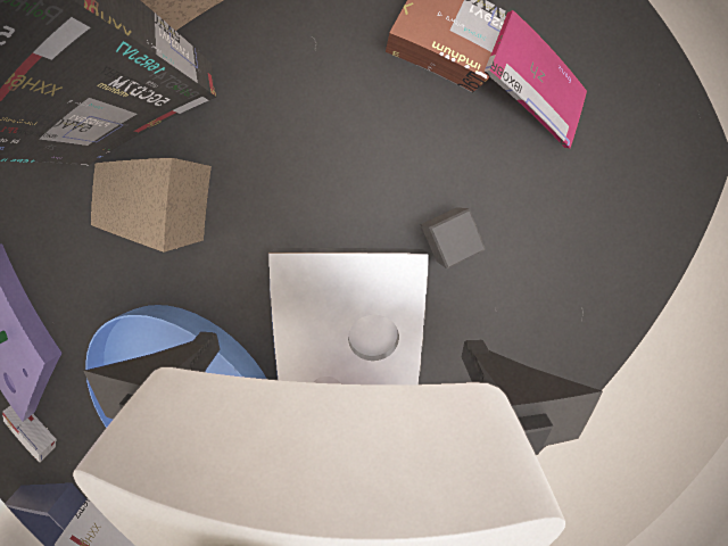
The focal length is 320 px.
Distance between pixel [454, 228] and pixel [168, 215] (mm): 131
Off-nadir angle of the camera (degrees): 13
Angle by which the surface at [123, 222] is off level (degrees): 24
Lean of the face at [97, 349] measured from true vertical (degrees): 3
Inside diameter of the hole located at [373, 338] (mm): 26
